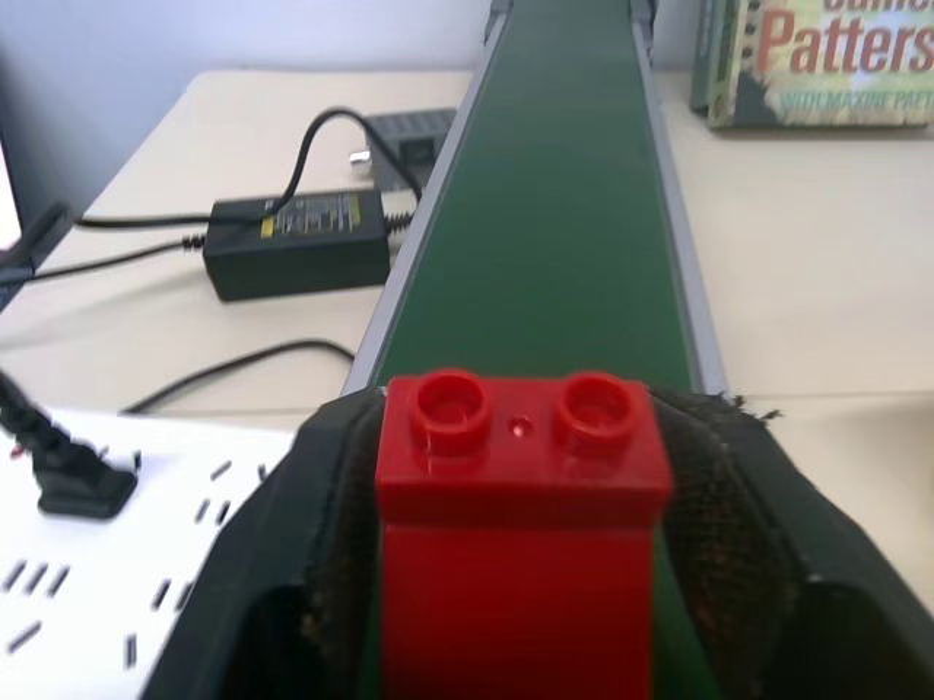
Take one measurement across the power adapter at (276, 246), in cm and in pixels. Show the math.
Physical span ≈ 9.1 cm
Endpoints: (203, 253), (387, 237)
Apparent span = √((387 − 203)² + (253 − 237)²) = 185 px
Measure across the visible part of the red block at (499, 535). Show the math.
Physical span ≈ 3.6 cm
Endpoints: (384, 535), (651, 535)
Apparent span = 651 − 384 = 267 px
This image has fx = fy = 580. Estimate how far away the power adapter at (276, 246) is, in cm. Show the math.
Depth = focal length × physical span / apparent span = 580 × 9.1 / 185 = 28.5 cm
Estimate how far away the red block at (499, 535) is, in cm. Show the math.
Depth = focal length × physical span / apparent span = 580 × 3.6 / 267 = 7.8 cm
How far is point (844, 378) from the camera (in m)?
0.248
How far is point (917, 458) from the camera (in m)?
0.214
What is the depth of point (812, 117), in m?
0.406
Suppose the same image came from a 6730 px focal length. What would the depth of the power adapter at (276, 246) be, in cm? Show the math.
Depth = focal length × physical span / apparent span = 6730 × 9.1 / 185 = 331.0 cm
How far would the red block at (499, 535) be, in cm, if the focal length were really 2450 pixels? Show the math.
Depth = focal length × physical span / apparent span = 2450 × 3.6 / 267 = 33.0 cm
